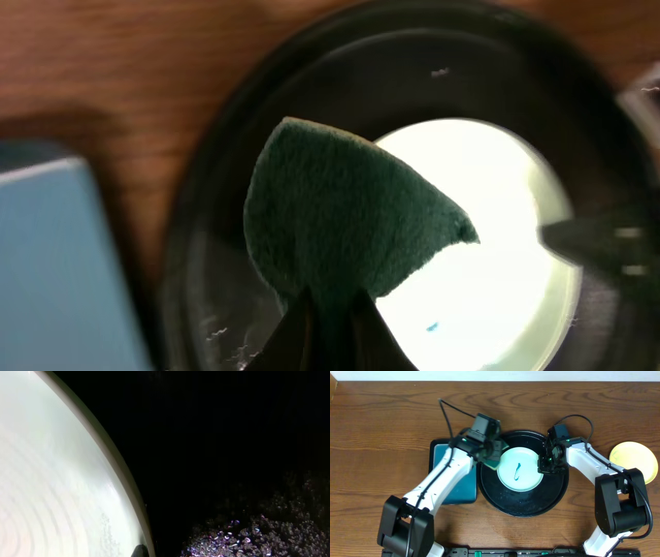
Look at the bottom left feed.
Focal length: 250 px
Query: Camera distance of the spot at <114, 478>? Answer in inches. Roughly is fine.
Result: It's roughly 4 inches from the lens.
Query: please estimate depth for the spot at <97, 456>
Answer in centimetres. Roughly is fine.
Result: It's roughly 9 centimetres from the lens.
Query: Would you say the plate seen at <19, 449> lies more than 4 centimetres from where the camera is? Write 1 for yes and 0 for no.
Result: 1
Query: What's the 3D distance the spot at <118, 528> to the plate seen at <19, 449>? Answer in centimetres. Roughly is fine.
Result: Roughly 5 centimetres.
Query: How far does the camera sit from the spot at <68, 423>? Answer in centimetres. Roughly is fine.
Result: 8 centimetres, roughly.
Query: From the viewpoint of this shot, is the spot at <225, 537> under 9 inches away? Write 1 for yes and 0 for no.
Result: 1
